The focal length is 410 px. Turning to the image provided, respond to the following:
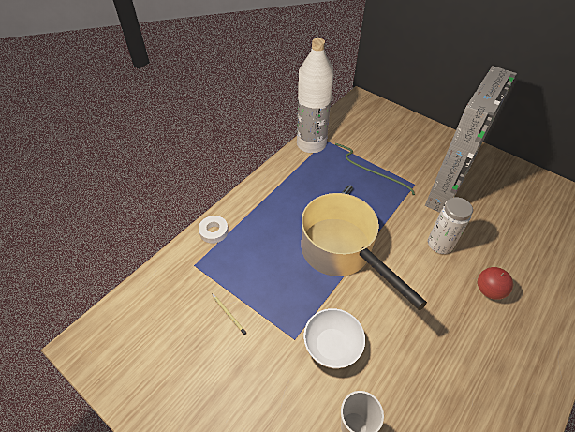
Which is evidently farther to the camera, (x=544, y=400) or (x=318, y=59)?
(x=318, y=59)

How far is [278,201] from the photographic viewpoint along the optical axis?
106.5cm

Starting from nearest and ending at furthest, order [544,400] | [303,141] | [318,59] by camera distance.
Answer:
[544,400] < [318,59] < [303,141]

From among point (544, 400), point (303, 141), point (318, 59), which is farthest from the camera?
point (303, 141)

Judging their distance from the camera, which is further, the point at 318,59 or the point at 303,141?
the point at 303,141

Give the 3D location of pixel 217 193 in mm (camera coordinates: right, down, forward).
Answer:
(-371, -119, 2187)

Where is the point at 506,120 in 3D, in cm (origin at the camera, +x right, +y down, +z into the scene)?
(60.4, -26.4, 113.4)

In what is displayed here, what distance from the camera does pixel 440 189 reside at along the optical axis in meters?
0.998

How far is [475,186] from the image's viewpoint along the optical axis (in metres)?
1.106

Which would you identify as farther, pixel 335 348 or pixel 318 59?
pixel 318 59

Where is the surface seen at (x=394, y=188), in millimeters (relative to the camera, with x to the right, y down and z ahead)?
(286, -72, 1096)

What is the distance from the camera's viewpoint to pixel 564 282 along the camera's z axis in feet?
3.036

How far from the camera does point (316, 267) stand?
0.930 metres

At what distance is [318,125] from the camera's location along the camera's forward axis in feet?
3.624

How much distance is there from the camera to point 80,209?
2112 mm

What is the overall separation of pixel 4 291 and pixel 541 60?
2.159 m

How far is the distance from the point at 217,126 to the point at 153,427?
2.024 m

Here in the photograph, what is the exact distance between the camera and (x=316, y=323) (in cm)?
83.9

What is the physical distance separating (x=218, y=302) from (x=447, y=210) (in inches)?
20.72

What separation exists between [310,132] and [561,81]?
0.619 metres

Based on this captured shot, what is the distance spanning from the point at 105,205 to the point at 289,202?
1427 millimetres

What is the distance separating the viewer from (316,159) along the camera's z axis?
1.163 metres

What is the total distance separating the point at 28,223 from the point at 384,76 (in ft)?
6.009
